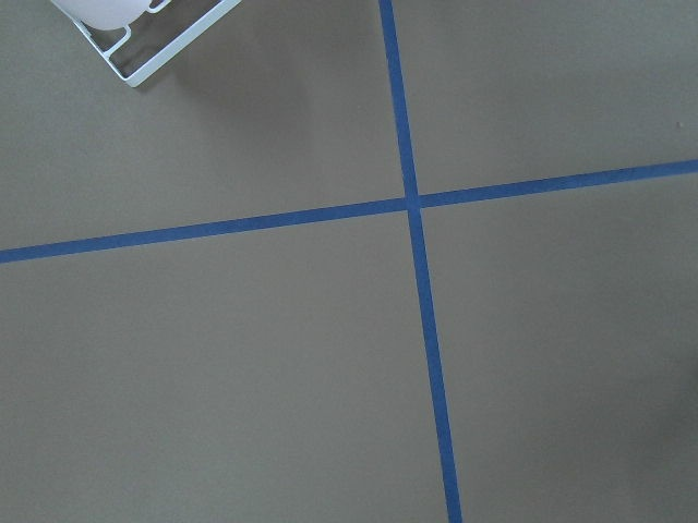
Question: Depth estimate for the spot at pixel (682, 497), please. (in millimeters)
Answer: 367 millimeters

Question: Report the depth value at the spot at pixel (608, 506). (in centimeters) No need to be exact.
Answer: 37 centimeters

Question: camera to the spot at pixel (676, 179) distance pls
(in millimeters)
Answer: 375 millimeters

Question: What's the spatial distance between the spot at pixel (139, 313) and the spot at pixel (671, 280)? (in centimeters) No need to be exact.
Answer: 40 centimeters

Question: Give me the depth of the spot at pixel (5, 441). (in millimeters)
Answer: 387 millimeters

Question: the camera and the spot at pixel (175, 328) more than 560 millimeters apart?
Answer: no

